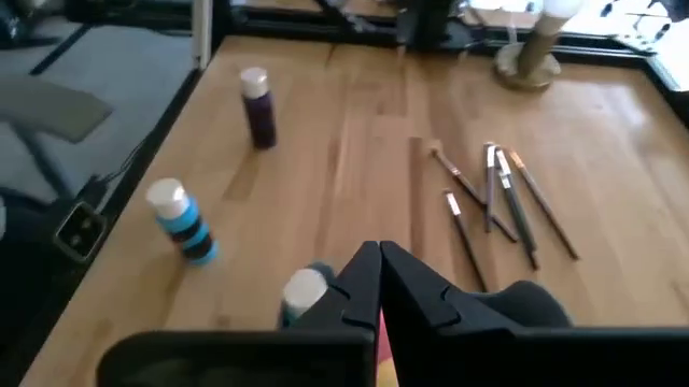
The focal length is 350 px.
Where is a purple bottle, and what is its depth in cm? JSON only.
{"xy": [254, 74], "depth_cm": 37.4}
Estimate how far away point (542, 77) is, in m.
0.535
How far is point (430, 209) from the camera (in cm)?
39.8
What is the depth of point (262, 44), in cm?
59.4
